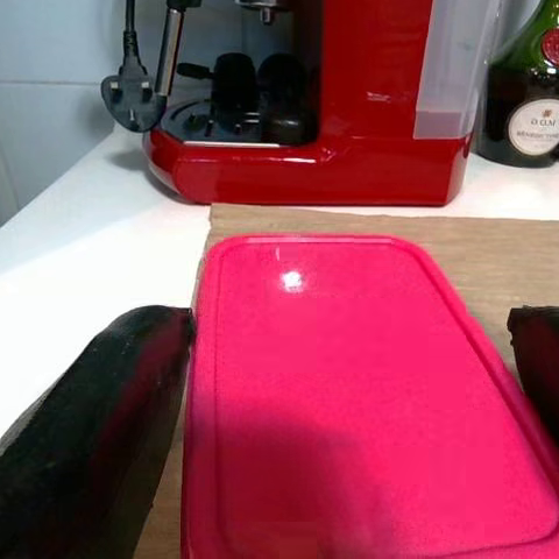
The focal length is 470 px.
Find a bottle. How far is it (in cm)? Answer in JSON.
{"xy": [543, 72], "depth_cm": 41.3}
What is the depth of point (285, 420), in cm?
9.0
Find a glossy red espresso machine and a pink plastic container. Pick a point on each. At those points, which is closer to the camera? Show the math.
Glossy red espresso machine: at (367, 125), depth ≈ 32.2 cm
Pink plastic container: at (361, 425), depth ≈ 9.0 cm
Depths: 9.0 < 32.2
Closer: pink plastic container
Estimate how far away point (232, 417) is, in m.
0.09
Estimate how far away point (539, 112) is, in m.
0.42
